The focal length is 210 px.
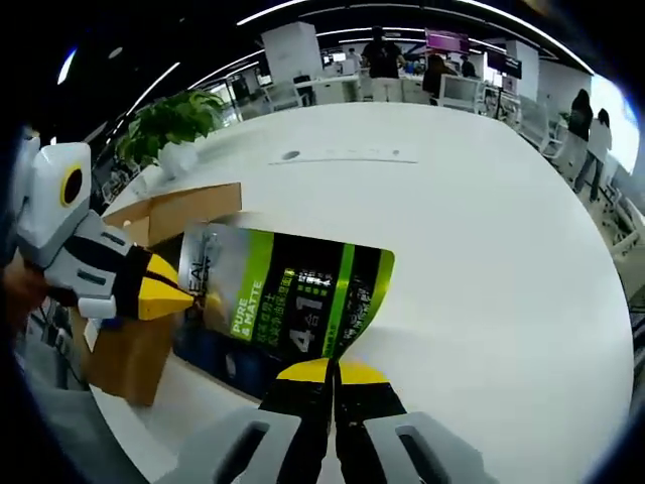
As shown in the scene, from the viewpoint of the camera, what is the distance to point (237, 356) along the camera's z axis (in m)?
0.132

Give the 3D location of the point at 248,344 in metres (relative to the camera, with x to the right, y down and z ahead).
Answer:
(-0.057, 0.058, 0.131)

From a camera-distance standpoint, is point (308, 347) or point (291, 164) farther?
point (291, 164)

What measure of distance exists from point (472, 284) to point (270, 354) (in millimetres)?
182

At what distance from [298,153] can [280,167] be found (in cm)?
6.3

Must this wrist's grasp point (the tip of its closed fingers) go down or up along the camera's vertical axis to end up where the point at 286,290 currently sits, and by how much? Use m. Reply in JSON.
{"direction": "up", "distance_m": 0.036}

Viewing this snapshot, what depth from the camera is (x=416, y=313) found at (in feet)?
0.539

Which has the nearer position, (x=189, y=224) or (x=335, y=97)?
(x=189, y=224)

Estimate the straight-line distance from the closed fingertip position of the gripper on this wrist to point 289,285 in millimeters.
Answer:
54

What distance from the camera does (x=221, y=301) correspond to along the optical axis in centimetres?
13.9

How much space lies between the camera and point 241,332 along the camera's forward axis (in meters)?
0.133

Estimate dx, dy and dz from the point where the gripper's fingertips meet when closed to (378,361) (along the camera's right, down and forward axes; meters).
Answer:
(0.024, 0.022, 0.018)

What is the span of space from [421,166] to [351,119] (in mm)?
360

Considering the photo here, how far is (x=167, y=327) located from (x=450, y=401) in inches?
11.50

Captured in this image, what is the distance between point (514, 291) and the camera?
5.97 inches

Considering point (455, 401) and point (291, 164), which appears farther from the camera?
point (291, 164)

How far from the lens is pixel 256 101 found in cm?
384.1

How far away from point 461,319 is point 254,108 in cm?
559.3

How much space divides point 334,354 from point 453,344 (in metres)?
0.098

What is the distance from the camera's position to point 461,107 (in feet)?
5.205

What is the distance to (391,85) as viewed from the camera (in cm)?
182.0

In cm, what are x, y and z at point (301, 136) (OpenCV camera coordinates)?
(-7.8, -32.0, 48.4)

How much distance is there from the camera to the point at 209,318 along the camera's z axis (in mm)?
139

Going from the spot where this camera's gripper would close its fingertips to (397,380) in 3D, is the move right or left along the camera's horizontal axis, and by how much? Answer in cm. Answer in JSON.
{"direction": "right", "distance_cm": 3.7}

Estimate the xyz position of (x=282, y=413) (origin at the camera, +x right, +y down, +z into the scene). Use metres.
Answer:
(-0.016, 0.052, 0.057)

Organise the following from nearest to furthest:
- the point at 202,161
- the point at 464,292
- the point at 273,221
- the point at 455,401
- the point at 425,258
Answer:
the point at 455,401 < the point at 464,292 < the point at 425,258 < the point at 273,221 < the point at 202,161

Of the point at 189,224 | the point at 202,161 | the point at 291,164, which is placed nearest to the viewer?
the point at 189,224
